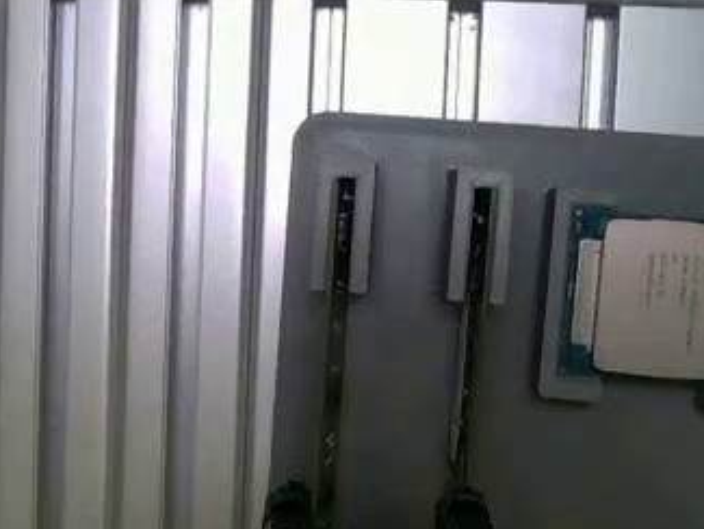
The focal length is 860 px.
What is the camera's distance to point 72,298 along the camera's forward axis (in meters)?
0.255

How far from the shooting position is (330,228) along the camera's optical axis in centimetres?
22.0

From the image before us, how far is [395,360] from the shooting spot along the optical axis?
244mm

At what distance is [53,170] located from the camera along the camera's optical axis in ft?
0.840

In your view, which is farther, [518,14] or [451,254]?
[518,14]

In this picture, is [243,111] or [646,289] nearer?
[646,289]

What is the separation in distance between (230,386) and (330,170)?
0.254 feet

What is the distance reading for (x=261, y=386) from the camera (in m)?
0.256

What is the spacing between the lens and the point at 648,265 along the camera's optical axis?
0.231m

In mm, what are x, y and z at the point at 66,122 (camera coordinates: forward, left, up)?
(256, 87, 43)

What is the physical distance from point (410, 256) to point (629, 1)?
0.323ft

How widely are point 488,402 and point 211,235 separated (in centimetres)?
9.5

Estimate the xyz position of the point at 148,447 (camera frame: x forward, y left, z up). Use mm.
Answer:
(257, 62, -56)

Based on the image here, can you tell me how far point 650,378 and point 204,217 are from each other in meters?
0.137

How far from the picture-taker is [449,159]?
0.244 metres

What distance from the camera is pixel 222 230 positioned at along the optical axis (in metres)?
0.255

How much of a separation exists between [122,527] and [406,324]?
0.108 metres

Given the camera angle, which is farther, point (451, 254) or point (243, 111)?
point (243, 111)

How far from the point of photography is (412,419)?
0.802 ft

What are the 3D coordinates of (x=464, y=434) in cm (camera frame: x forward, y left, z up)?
(23.8, -3.1, -4.7)

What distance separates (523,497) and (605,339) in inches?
2.06
